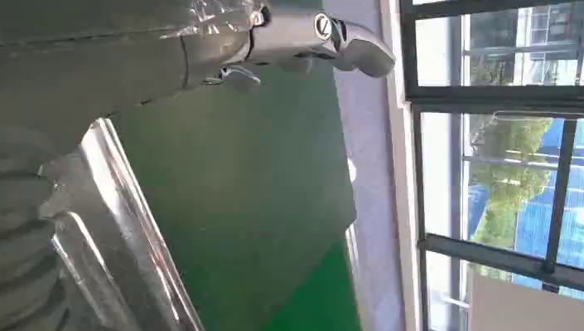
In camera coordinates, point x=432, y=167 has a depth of 286 cm.
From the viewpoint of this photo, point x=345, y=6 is 190 cm away.
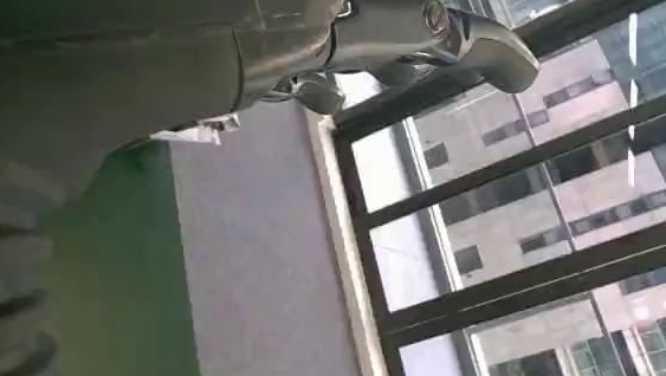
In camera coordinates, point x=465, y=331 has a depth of 249 cm.
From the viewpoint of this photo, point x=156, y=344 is 63 cm away.
